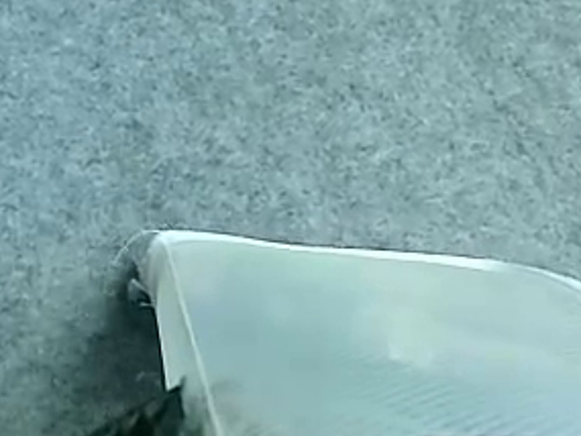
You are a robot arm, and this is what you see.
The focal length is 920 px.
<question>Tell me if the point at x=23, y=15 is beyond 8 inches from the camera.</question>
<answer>yes</answer>
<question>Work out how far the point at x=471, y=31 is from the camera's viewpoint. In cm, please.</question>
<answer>approximately 38.2 centimetres</answer>
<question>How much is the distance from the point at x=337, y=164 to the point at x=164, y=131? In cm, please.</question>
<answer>approximately 6.4 centimetres</answer>
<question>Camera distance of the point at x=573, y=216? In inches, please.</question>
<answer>approximately 13.5 inches</answer>
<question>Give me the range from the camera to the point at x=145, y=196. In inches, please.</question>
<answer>approximately 12.6 inches</answer>
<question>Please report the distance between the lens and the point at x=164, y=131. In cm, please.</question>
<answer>approximately 33.6 centimetres</answer>
